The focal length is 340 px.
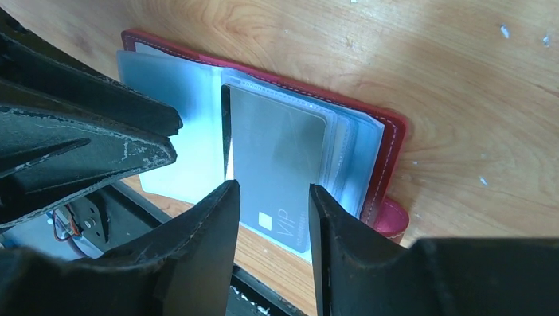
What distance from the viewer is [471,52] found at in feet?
0.349

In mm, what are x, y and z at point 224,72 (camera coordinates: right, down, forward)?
(-25, -39, 157)

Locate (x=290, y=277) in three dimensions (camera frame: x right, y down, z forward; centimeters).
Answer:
(0.7, 7.9, 22.7)

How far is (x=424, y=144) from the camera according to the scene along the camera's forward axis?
131mm

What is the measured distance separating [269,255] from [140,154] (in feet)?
0.374

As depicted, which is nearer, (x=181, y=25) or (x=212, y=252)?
(x=212, y=252)

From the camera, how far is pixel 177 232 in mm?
90

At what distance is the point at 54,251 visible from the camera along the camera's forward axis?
0.530m

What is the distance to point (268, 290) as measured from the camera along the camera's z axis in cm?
26.1

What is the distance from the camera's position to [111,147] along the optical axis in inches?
5.84

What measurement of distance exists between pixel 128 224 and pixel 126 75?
0.621 feet

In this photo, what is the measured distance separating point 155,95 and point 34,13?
0.129 meters

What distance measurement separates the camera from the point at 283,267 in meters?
0.226

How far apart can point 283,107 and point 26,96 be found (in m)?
0.098

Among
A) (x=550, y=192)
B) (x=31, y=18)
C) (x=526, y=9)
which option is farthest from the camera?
(x=31, y=18)

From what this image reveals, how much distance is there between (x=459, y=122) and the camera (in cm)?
11.9

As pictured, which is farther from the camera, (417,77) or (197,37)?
(197,37)

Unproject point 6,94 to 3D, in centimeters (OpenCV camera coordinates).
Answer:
(-9.9, -2.3, 12.4)

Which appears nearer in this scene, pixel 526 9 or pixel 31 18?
pixel 526 9

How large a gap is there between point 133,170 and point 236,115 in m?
0.054

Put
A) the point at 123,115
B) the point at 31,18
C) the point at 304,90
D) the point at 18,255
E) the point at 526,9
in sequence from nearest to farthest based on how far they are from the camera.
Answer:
the point at 18,255, the point at 526,9, the point at 304,90, the point at 123,115, the point at 31,18

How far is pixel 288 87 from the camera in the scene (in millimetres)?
149
